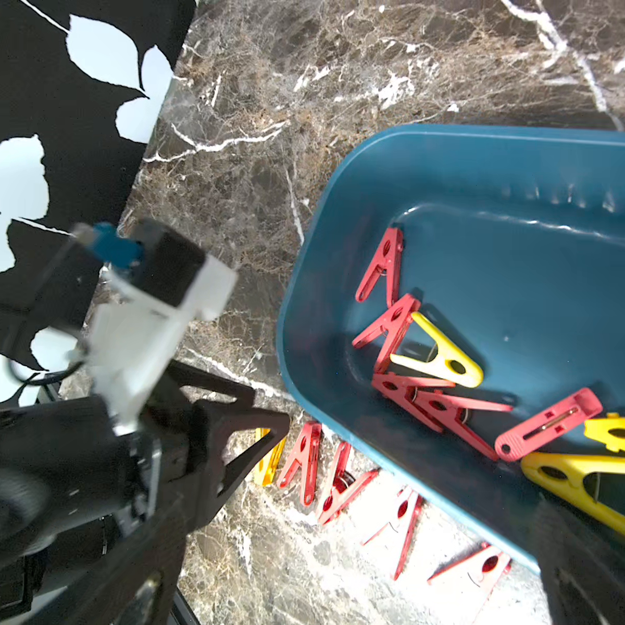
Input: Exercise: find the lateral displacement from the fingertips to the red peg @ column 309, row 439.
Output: left 0.035 m
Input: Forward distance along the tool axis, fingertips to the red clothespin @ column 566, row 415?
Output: approximately 0.077 m
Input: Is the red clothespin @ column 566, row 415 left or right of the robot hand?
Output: right
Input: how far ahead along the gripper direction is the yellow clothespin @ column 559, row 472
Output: approximately 0.067 m
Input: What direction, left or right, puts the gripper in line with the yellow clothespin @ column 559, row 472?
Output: right
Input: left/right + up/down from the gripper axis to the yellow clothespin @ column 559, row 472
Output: right 0.104 m, down 0.057 m
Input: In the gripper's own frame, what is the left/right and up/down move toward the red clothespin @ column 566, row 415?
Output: right 0.106 m, down 0.031 m
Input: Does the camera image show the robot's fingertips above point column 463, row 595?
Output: yes
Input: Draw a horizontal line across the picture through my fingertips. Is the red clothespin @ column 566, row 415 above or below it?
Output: above
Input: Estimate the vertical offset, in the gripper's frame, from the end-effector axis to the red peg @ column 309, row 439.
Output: down 0.104 m
